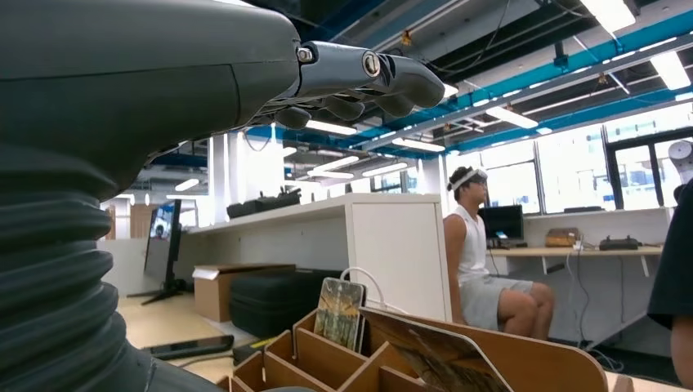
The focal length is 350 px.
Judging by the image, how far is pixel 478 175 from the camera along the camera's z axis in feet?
7.168
